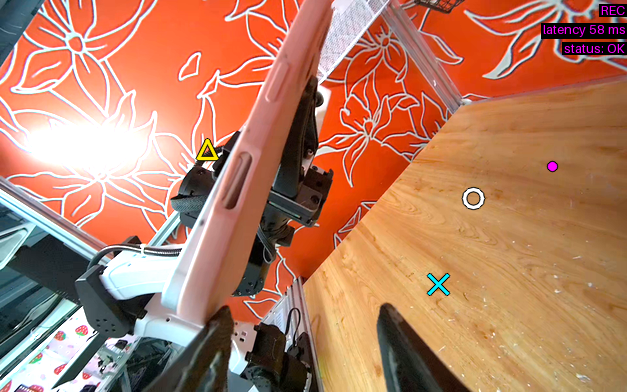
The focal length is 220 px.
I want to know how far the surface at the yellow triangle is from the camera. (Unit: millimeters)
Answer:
627
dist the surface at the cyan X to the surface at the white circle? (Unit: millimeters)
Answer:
176
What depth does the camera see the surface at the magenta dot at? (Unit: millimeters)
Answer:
352
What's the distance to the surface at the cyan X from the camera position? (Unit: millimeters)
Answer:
372
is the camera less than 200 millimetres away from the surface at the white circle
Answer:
No.
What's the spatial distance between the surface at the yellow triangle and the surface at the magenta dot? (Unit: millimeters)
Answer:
735
